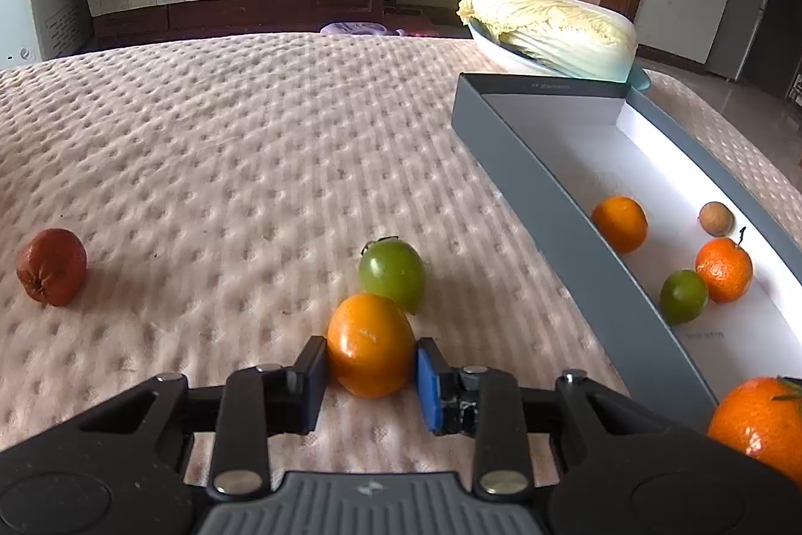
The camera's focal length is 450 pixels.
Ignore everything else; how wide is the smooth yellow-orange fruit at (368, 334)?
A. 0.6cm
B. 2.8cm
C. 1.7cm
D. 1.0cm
B. 2.8cm

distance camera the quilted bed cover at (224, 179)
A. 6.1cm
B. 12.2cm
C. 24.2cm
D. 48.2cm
C. 24.2cm

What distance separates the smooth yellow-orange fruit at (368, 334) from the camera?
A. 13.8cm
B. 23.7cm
A. 13.8cm

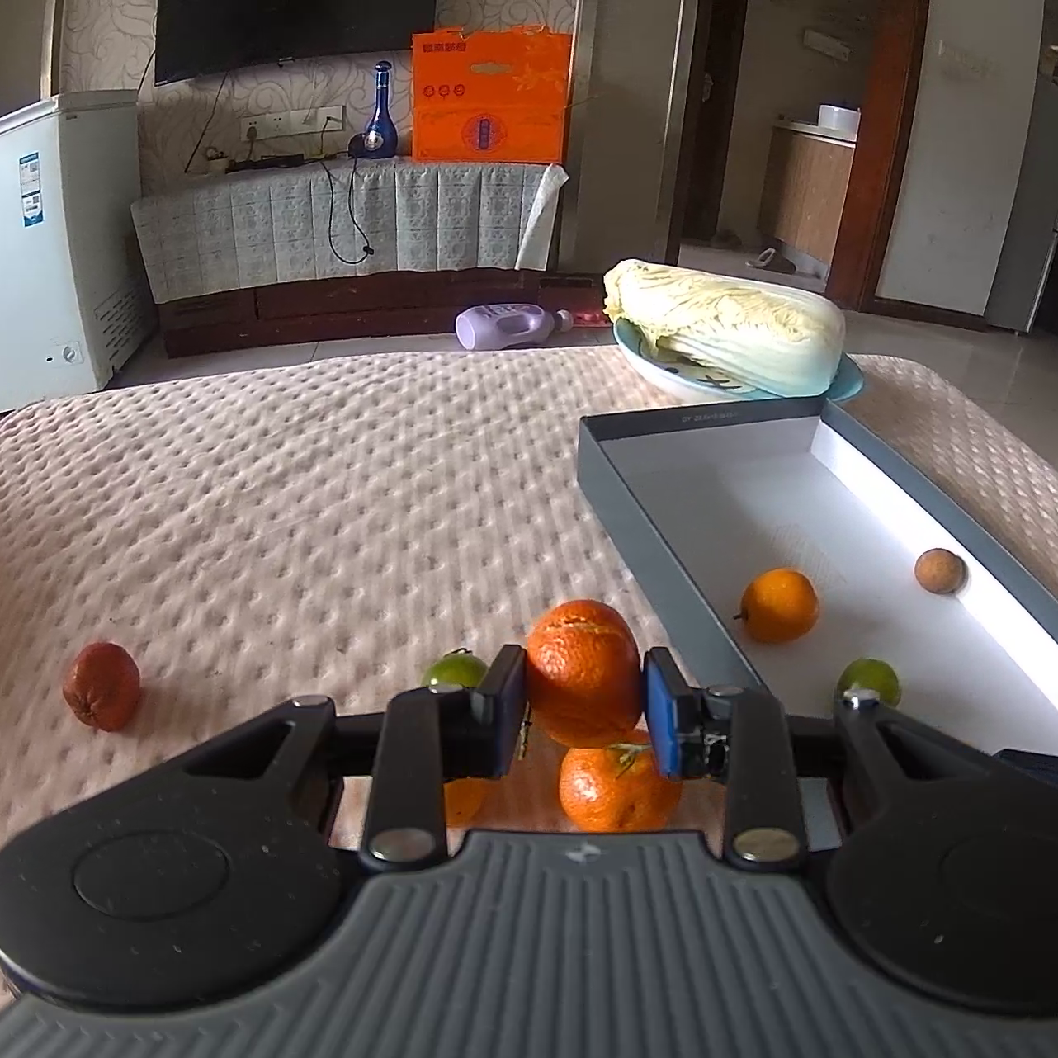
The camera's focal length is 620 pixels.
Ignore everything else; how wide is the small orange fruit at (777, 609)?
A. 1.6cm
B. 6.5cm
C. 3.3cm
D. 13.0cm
C. 3.3cm

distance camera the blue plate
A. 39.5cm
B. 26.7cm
A. 39.5cm

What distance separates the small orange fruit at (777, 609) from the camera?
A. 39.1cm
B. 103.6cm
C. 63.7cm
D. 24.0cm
D. 24.0cm

